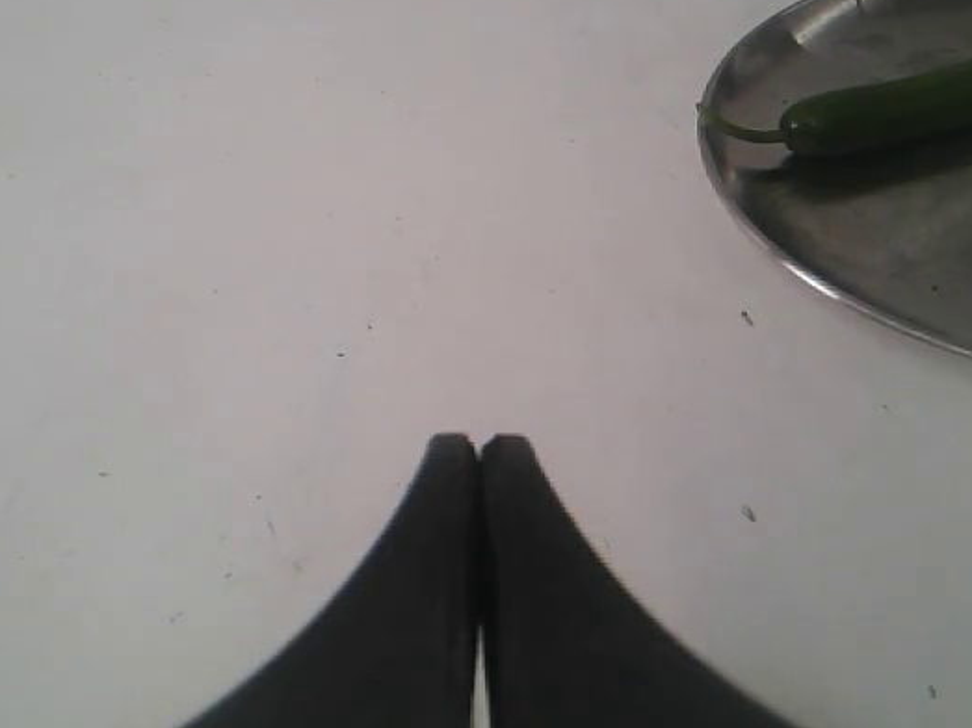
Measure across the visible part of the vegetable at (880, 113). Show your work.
Physical size ≈ 2.4 cm
Opposite edges: (873, 84), (888, 145)
Size in the image = √((888 - 873)² + (145 - 84)²) = 63 px
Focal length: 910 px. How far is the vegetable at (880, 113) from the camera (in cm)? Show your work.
Depth = focal length · physical size / size in the image = 910 · 2.4 / 63 = 34.7 cm
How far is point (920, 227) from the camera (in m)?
0.319
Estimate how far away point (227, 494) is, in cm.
27.8
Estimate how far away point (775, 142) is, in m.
0.354
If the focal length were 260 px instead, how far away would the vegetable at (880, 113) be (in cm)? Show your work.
Depth = focal length · physical size / size in the image = 260 · 2.4 / 63 = 9.9 cm
